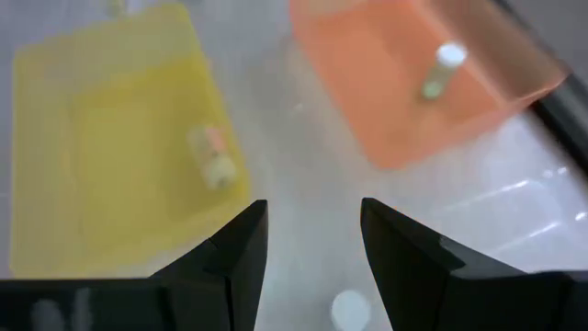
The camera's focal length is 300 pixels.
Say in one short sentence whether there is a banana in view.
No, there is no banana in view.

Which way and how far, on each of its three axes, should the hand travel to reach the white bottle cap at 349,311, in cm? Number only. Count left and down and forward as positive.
(-2.6, 10.4, 5.3)

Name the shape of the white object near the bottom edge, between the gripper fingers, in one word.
Round

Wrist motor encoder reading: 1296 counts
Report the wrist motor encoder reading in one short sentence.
The wrist motor encoder reads 1296 counts.

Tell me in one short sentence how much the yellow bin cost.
The photo can't show what the yellow bin cost.

